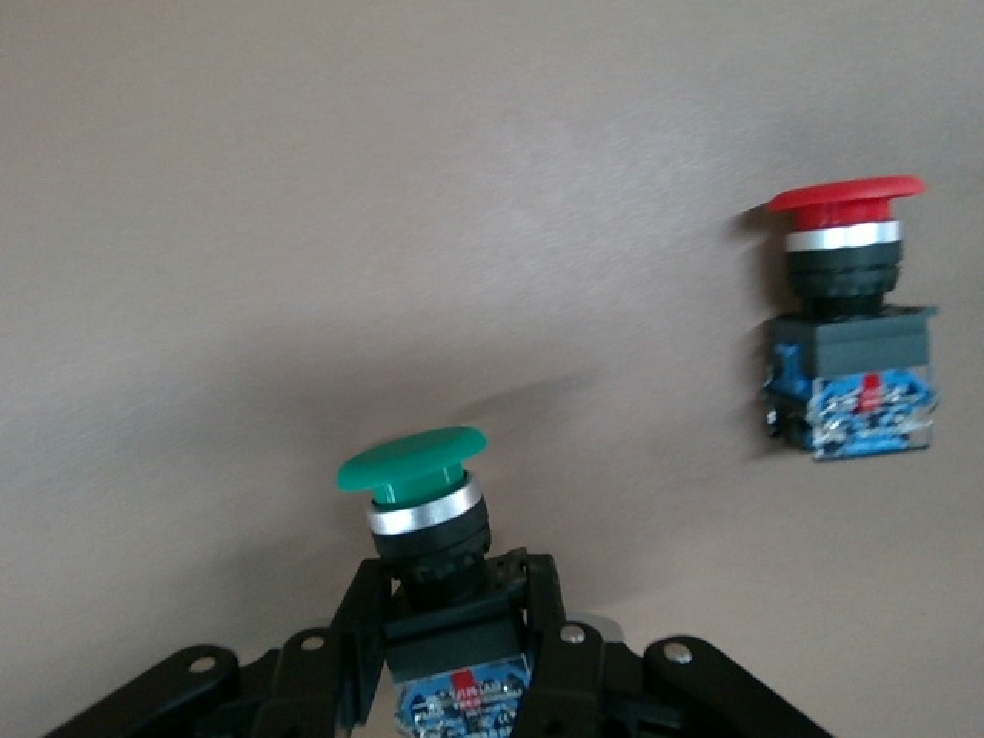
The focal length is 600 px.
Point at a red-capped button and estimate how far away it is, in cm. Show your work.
Position in the image: (858, 200)
Endpoints: (845, 182), (850, 223)
Size in the image = √((850 − 845)² + (223 − 182)²) = 41 px
Real size ≈ 1.1 cm
Depth = focal length × real size / size in the image = 600 × 1.1 / 41 = 16.1 cm
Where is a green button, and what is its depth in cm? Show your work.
Position in the image: (411, 469)
Endpoints: (348, 491), (484, 446)
Size in the image = √((484 − 348)² + (491 − 446)²) = 143 px
Real size ≈ 3.3 cm
Depth = focal length × real size / size in the image = 600 × 3.3 / 143 = 13.8 cm
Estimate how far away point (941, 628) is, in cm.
19.7
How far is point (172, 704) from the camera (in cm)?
9.7
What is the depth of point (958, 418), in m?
0.19
